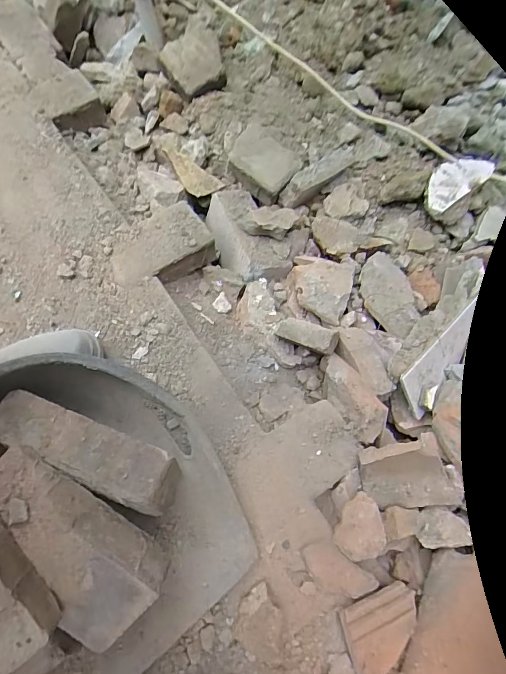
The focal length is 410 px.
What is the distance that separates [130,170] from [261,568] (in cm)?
76.6

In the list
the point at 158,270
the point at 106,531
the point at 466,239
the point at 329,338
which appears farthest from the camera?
the point at 466,239

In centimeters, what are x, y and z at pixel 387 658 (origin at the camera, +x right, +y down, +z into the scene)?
(14.9, 35.9, 44.0)

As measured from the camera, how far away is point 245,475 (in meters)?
0.54

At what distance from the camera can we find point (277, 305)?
2.382 feet

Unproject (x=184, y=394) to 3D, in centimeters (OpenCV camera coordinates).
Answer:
(-9.9, 8.3, 58.3)

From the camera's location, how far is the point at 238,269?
73.7 centimetres

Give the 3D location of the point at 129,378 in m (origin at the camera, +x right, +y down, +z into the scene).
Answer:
(-0.144, 0.049, 0.475)

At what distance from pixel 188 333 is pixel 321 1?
3.415 feet

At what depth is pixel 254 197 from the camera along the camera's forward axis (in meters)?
0.82

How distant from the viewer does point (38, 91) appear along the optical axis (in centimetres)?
83.5

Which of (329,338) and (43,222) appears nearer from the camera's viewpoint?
(329,338)

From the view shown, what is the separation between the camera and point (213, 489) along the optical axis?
50.9 centimetres

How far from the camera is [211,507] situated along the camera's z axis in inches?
19.90

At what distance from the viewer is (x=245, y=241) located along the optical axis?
72.3cm

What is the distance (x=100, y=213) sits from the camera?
0.71 metres

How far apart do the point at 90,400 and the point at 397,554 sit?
1.530 feet

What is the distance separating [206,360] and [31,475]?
278mm

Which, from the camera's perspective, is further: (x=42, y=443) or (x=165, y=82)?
(x=165, y=82)

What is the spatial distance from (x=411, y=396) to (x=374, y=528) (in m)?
0.19

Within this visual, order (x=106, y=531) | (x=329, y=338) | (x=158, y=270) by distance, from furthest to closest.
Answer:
(x=158, y=270)
(x=329, y=338)
(x=106, y=531)

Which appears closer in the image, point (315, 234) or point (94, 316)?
point (94, 316)

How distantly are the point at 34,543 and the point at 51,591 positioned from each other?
5.0 centimetres
